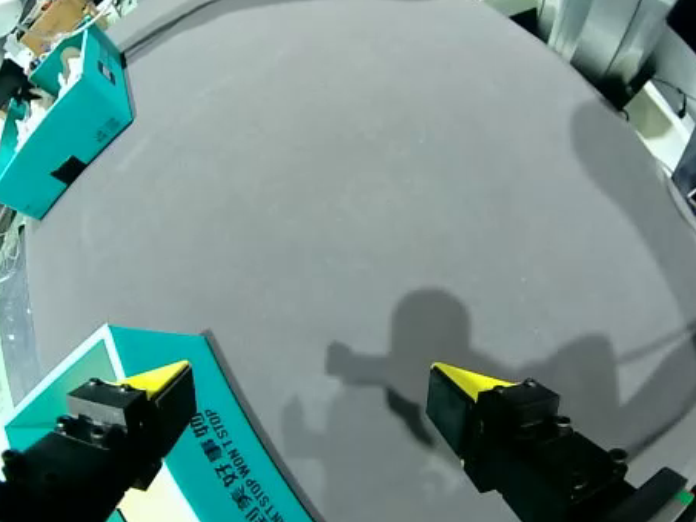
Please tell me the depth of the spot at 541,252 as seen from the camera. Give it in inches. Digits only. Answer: 11.5
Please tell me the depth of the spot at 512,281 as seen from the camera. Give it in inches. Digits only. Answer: 11.4
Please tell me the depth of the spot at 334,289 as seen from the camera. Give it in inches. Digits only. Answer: 12.4
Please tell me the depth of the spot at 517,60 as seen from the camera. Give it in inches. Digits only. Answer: 13.8
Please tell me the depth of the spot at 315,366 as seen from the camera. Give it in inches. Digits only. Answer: 11.8
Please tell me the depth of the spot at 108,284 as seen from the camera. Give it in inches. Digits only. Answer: 14.1
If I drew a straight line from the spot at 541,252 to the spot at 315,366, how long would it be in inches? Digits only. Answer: 10.0
